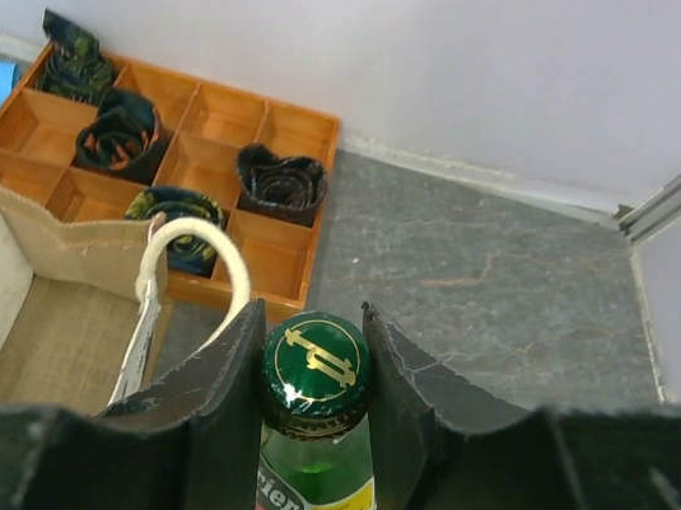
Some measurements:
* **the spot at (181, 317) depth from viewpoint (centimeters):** 47
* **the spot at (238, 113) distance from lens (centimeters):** 60
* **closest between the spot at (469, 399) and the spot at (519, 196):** spot at (469, 399)
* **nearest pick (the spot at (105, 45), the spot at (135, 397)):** spot at (135, 397)
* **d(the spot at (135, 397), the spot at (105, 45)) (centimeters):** 62
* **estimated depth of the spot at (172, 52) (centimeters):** 57
